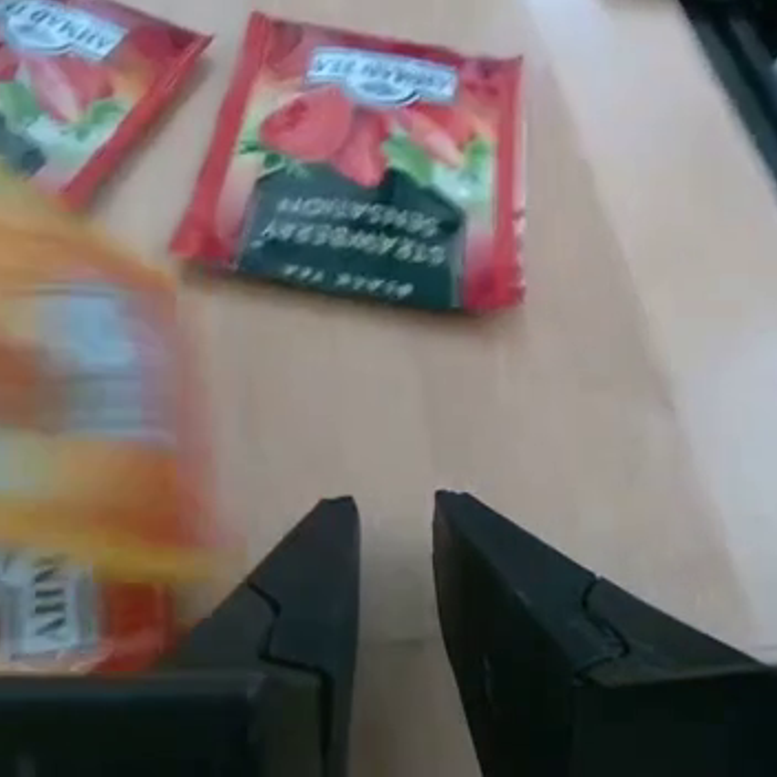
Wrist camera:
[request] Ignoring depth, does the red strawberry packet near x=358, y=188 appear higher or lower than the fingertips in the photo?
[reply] Higher
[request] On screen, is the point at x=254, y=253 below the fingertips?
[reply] No
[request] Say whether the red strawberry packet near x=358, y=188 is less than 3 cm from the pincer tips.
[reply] No
